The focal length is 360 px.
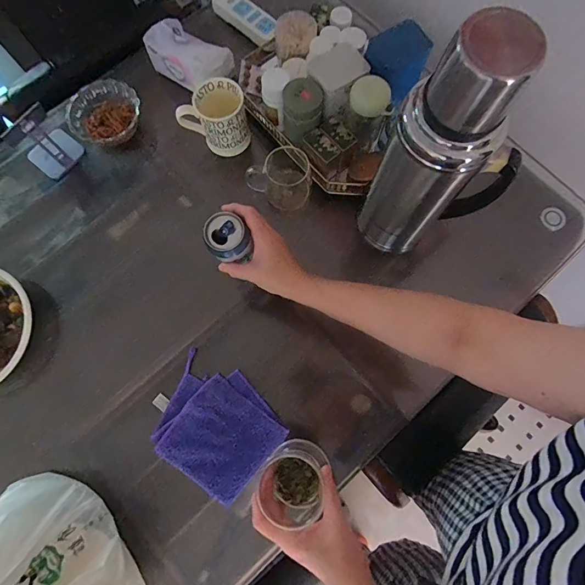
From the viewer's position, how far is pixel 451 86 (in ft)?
1.08

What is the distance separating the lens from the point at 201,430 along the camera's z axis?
0.57 m

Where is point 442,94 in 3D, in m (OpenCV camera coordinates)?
(0.140, -0.185, 0.339)

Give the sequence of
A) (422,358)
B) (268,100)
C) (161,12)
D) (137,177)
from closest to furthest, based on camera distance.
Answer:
(422,358) → (268,100) → (137,177) → (161,12)

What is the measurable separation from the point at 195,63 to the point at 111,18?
33.44 inches

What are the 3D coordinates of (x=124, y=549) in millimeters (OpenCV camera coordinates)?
(-241, 368, 521)

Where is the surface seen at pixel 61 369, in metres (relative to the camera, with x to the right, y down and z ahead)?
(-0.413, 0.138, 0.649)

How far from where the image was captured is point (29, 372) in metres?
0.61

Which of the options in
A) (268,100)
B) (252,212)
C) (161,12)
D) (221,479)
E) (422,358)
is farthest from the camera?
(161,12)

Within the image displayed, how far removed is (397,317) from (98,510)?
510 mm

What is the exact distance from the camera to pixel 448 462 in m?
0.70

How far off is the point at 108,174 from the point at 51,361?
14.82 inches

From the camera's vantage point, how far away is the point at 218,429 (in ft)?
1.87

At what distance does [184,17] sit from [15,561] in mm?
1423

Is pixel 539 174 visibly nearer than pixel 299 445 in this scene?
No

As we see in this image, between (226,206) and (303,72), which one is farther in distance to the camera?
(303,72)

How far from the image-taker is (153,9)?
1.18 metres

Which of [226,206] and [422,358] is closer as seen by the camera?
[422,358]

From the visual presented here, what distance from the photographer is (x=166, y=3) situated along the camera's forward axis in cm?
116.6

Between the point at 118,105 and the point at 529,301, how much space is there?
884 mm

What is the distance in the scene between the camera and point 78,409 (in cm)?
64.5

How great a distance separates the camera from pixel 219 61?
0.68m

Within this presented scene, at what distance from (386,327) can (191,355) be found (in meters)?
0.34
